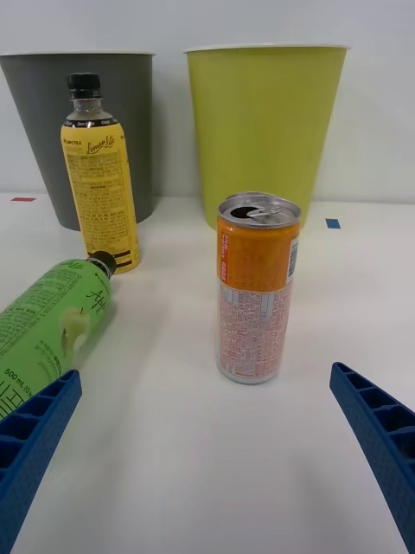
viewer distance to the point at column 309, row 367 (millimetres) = 278
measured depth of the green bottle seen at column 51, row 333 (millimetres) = 237
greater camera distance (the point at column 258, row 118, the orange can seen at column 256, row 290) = point at column 258, row 118
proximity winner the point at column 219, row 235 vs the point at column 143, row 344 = point at column 219, row 235
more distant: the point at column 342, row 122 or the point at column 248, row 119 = point at column 342, row 122
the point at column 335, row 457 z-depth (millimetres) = 213
